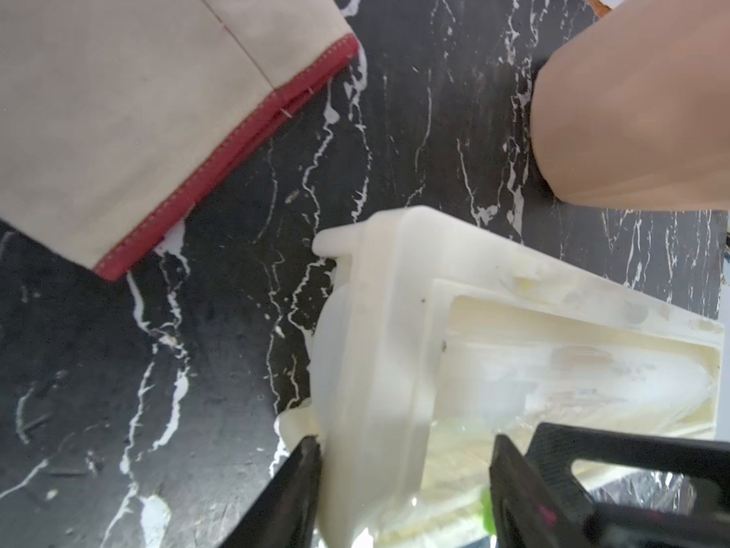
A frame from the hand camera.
planar TCP move to the beige glove (centimetres; positive means right and down): (-9.3, -8.4)
fingertip-to-peach plant pot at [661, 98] distance (centimetres): 18.5
the box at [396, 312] lateral position vs fingertips (centimetres; count right as positive): -0.3
the box vertical alignment error from the tool axis, hand camera (centimetres; positive means down): -4.2
